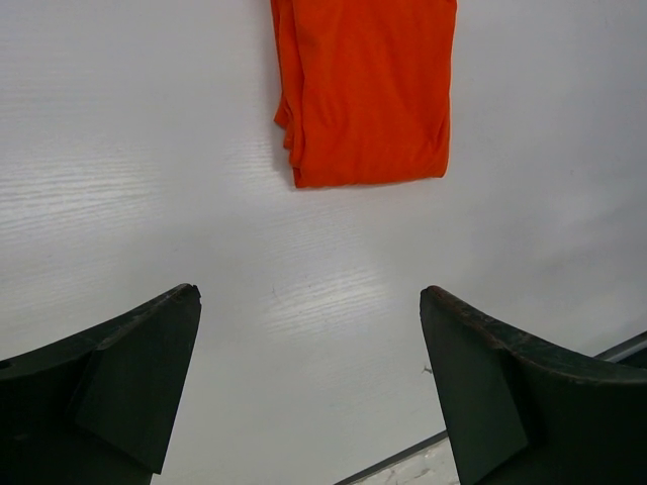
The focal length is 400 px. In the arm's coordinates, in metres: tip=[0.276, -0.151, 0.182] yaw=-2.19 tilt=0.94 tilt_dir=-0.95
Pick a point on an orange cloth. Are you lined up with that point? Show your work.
Orange cloth: pixel (362, 113)
Going straight down, the gripper lands at: (229, 266)
Gap right in the picture ≈ 0.099 m
Gap up in the picture ≈ 0.121 m
Picture right, in the arm's axes = (cos(yaw), sin(yaw)) = (cos(-2.19), sin(-2.19)) = (-0.580, -0.814)
Picture up, in the arm's axes = (-sin(yaw), cos(yaw)) = (0.814, -0.580)
Move = gap right × picture right + gap up × picture up = 0.099 × (-0.580, -0.814) + 0.121 × (0.814, -0.580) = (0.041, -0.151) m
New position = tip + move = (0.276, -0.151) + (0.041, -0.151) = (0.317, -0.302) m
Distance to move = √(0.041² + (-0.151)²) = 0.156 m
Lined up (within 0.02 m)? 0.156 ≥ 0.02, so no
